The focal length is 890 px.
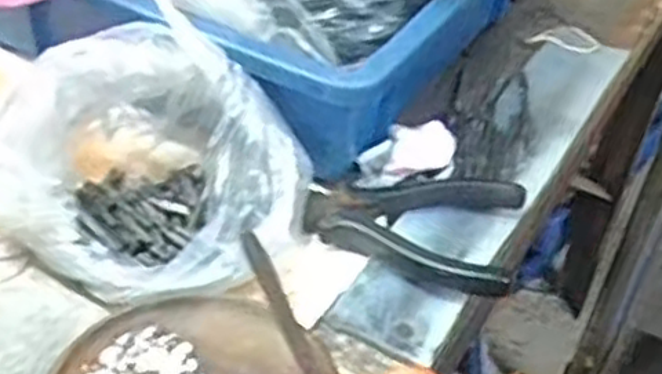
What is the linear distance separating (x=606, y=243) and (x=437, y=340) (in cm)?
102.2

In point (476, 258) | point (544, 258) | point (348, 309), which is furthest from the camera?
point (544, 258)

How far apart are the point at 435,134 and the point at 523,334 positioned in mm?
877

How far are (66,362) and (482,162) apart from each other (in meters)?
0.247

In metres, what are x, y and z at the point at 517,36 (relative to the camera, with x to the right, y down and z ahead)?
(0.132, -0.106, 0.625)

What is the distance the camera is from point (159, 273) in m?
0.392

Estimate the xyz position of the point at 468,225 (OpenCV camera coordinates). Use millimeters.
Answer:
(70, 20, 452)

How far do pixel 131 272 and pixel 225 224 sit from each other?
4.8 centimetres

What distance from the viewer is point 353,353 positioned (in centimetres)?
38.6

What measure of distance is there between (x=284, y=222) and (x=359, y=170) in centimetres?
7.4

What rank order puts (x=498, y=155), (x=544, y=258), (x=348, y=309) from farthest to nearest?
(x=544, y=258)
(x=498, y=155)
(x=348, y=309)

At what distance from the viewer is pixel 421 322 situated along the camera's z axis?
39.8 cm

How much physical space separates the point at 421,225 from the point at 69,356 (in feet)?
0.605

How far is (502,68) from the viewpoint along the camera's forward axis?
0.603 m

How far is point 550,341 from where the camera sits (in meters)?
1.285

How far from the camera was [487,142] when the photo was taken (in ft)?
1.652

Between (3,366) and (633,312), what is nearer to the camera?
(3,366)

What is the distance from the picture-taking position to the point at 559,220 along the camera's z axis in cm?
131.1

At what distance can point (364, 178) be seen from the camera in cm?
47.9

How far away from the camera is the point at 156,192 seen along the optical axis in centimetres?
44.2

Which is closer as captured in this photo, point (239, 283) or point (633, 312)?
point (239, 283)

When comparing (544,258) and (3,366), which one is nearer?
(3,366)

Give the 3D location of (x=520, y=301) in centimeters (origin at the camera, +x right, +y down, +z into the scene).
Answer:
(28.5, 17.2, 133.1)
